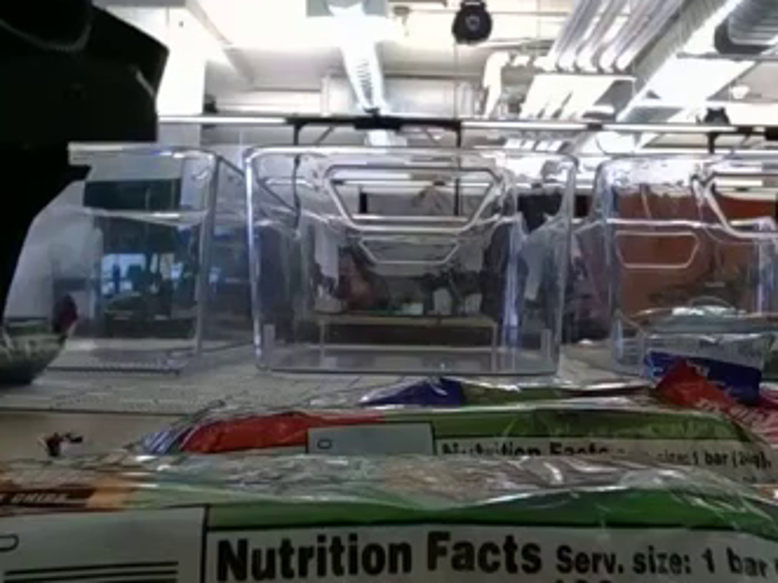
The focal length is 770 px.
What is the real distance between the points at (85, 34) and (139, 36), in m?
0.02
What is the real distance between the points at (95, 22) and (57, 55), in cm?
8.9
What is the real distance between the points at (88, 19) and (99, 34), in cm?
0.6
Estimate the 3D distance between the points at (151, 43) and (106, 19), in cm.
1.9
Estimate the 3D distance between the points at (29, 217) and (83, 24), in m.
0.07
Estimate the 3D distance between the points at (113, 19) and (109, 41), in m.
0.008
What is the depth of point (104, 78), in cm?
19.9
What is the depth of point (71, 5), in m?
0.26
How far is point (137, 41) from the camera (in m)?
0.28
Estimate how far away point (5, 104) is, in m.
0.18
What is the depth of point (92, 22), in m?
0.27
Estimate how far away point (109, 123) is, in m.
0.20
